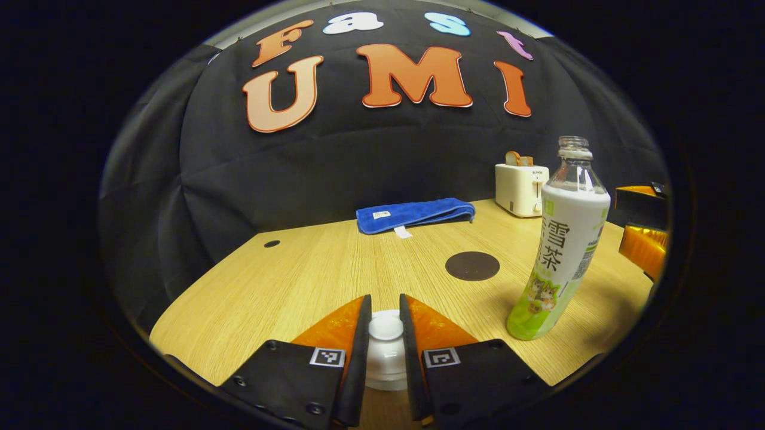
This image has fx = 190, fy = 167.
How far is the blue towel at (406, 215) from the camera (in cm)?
56.5
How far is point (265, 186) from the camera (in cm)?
56.0
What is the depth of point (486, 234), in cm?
39.7
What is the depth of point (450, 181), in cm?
58.7
